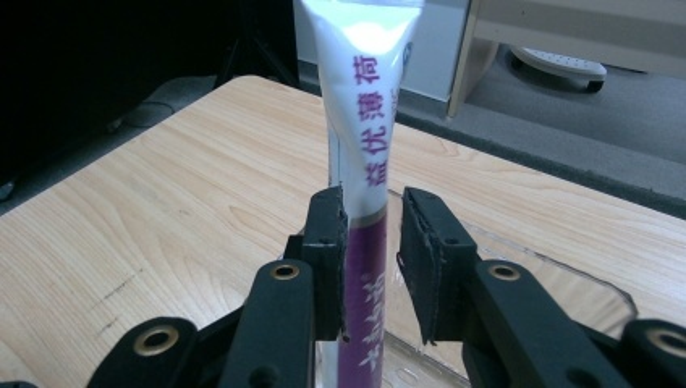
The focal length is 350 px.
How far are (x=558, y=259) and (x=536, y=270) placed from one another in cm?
2.2

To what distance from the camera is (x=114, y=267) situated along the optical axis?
256mm

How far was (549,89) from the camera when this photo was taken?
59.16 inches

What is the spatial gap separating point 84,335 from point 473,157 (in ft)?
1.09

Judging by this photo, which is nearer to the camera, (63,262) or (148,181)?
(63,262)

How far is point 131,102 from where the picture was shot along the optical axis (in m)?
1.33

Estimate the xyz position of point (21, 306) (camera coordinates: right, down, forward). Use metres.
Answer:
(-0.217, 0.076, 0.237)

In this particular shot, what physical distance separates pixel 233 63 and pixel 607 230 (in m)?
1.32

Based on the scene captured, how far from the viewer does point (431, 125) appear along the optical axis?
1.36m

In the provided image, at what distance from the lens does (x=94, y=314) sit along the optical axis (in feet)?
0.76

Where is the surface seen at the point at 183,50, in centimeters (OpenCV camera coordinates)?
(-63.2, -57.8, 139.8)

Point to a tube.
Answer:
(361,146)

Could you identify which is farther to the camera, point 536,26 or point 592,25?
point 536,26

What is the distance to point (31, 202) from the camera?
11.97 inches

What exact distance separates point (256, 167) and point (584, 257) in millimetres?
277

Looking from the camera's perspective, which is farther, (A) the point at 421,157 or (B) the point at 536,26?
(B) the point at 536,26

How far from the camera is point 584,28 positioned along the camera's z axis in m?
0.99

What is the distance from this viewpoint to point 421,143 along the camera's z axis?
349 millimetres
